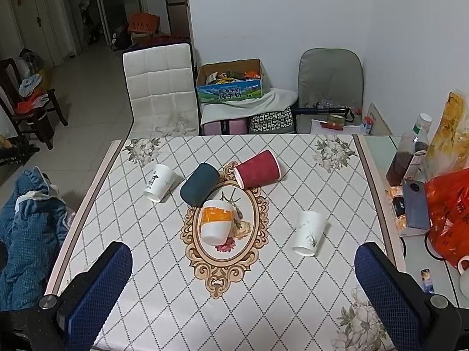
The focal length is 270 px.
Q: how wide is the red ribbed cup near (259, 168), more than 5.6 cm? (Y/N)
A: Y.
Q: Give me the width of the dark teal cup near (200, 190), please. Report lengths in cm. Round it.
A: Roughly 7 cm.
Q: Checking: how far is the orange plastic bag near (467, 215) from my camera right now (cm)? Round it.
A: 46 cm.
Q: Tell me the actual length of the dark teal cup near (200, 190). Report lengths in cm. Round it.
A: It's 12 cm long.
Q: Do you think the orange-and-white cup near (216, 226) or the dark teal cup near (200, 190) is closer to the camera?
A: Looks like the orange-and-white cup.
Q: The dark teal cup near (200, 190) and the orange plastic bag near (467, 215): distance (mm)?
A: Close to 680 mm.
